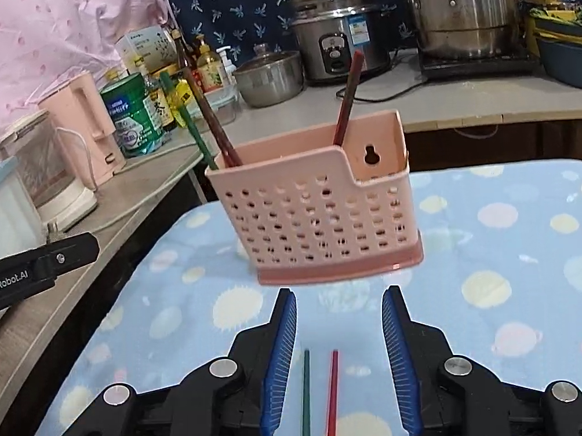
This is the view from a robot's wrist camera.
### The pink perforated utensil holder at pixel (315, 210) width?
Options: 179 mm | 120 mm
179 mm

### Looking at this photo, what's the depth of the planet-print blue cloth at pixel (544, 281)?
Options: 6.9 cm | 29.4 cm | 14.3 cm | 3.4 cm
29.4 cm

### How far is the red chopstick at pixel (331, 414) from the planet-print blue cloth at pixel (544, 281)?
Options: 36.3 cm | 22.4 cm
22.4 cm

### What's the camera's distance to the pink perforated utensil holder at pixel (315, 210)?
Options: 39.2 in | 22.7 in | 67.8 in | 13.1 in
13.1 in

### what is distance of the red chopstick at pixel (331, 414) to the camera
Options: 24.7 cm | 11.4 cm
24.7 cm

